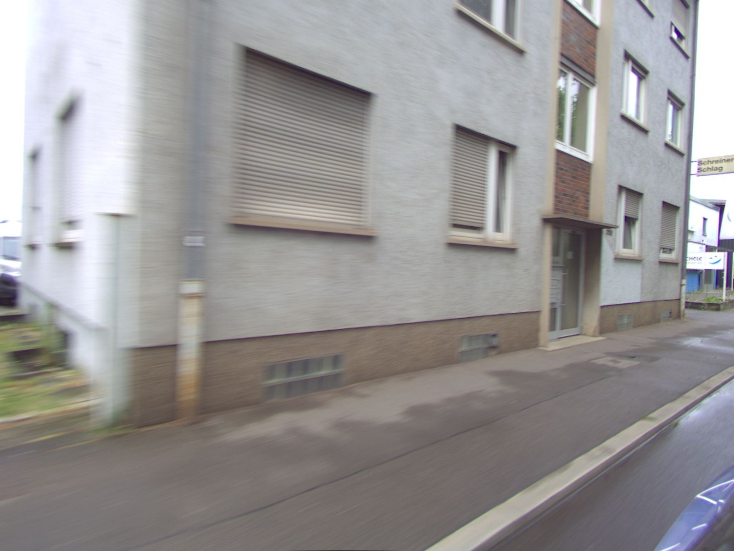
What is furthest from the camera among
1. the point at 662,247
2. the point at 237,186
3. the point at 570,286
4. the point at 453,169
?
the point at 662,247

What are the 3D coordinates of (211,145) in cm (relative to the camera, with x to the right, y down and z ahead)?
(-139, -111, 399)

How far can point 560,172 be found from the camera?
28.9ft

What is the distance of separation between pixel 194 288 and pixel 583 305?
859 centimetres

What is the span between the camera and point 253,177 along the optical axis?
436 centimetres

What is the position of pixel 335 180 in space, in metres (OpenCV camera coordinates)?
(-0.36, -1.02, 5.05)

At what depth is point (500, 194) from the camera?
24.9ft

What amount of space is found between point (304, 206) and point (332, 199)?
0.42m

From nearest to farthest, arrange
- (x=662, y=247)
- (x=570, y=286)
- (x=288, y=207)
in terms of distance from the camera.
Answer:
(x=288, y=207), (x=570, y=286), (x=662, y=247)

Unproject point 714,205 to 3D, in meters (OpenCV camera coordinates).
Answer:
(21.06, -4.11, 28.62)

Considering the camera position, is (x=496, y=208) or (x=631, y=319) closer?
(x=496, y=208)

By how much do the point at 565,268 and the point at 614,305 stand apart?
6.02ft

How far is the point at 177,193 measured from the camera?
380 centimetres

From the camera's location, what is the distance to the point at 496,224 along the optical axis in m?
7.27

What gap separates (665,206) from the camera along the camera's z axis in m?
12.6

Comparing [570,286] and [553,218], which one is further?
[570,286]

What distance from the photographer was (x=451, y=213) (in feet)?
20.8

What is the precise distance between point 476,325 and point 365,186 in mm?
2820

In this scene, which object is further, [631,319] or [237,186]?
[631,319]

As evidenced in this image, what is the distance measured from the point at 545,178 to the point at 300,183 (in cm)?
516

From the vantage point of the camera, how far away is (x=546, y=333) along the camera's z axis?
8.25 meters

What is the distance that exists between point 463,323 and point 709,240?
2795 centimetres

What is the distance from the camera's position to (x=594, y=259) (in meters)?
9.83
